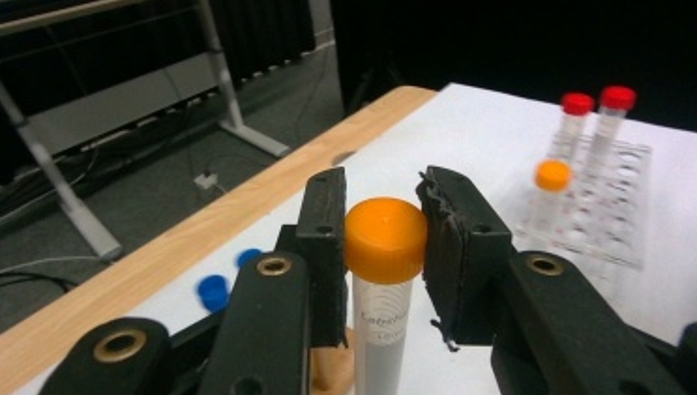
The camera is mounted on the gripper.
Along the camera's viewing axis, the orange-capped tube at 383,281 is 9.2 cm out.
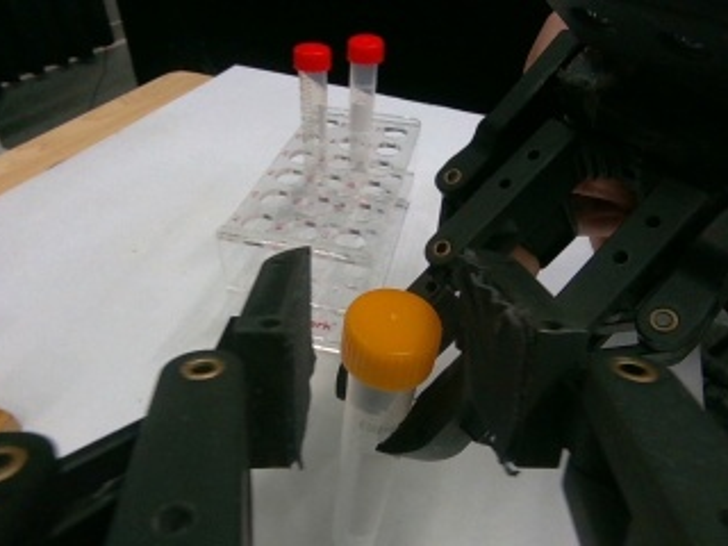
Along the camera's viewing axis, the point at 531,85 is 14.0 cm out.
